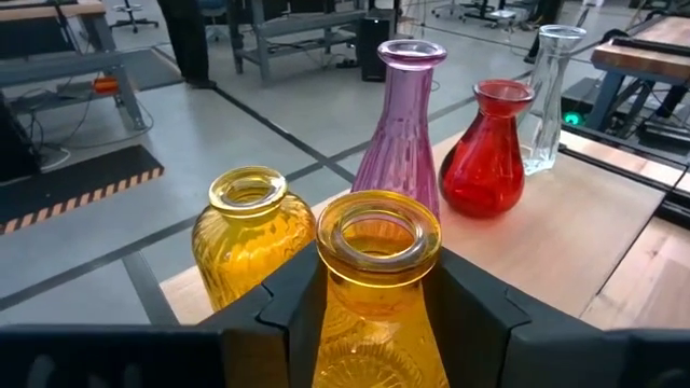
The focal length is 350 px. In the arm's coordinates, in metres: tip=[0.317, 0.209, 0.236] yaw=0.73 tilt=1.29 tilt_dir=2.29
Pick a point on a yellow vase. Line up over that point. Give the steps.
Yellow vase: pixel (376, 268)
Going straight down, the gripper lands at: (379, 258)
Error right in the image ≈ -0.004 m
Error up in the image ≈ -0.021 m
Image right, in the arm's axes = (cos(yaw), sin(yaw)) = (cos(0.73), sin(0.73)) = (0.745, 0.667)
Image up, in the arm's axes = (-sin(yaw), cos(yaw)) = (-0.667, 0.745)
Move = error right · image right + error up · image up = -0.004 · (0.745, 0.667) + (-0.021) · (-0.667, 0.745) = (0.011, -0.018) m
New position = tip + move = (0.317, 0.209) + (0.011, -0.018) = (0.328, 0.191) m
Length of the move = √(0.011² + (-0.018)²) = 0.021 m
Lined up before moving (within 0.02 m)? 0.021 ≥ 0.02, so no
